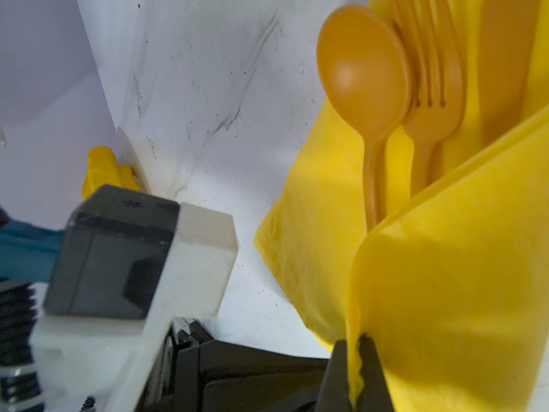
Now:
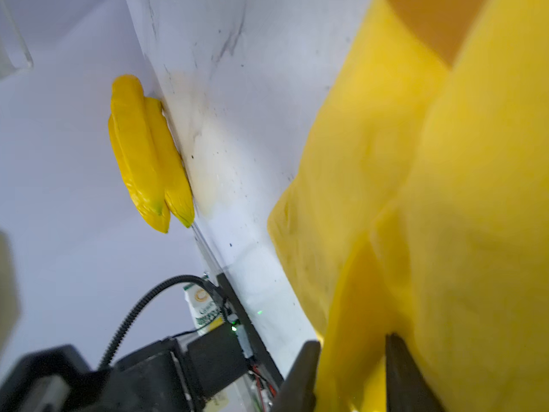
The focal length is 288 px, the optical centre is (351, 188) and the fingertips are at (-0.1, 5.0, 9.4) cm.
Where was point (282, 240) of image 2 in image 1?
[268, 244]
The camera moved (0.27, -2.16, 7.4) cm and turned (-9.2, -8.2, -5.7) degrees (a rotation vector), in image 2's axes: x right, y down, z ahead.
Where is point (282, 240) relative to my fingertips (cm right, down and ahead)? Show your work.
Match in image 1: (268, 244)
Lens distortion: small
Without the rotation = (268, 244) rotated by (9.2, 8.2, 5.7) degrees = (309, 190)
Parallax in y = 190 - 240 = -50 px
Pixels from centre = 190 - 188 = 2 px
Depth = (focal length * move down - pixels from centre * move ahead) / parallax = (288 * (-2.16) - 2 * 7.4) / (-50) = (-622.08 - 14.8) / (-50) = -636.88 / (-50) = 12.7 cm
Right of the camera: about -3.0 cm
Down from the camera: about 2.1 cm
From the fingertips = (right, down, depth) - fingertips = (-3.0, 2.1, 12.7) - (-0.1, 5.0, 9.4) = (-2.9, -2.9, 3.3) cm
Between the fingers? no
